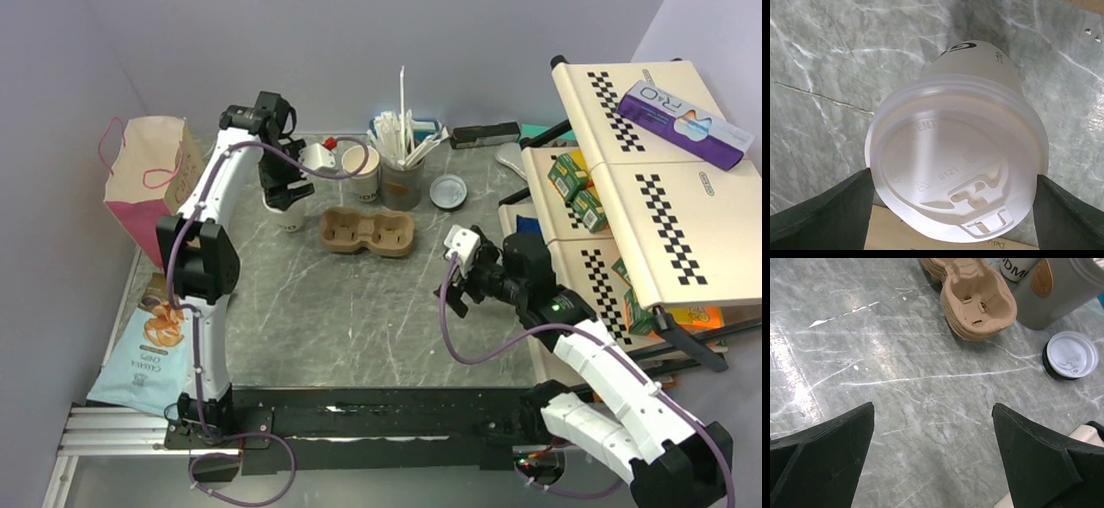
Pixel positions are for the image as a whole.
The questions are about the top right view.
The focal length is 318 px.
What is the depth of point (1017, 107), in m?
0.130
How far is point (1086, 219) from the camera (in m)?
0.090
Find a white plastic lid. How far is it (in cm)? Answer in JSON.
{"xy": [971, 81], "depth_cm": 12.7}
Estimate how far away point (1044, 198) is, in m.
0.128
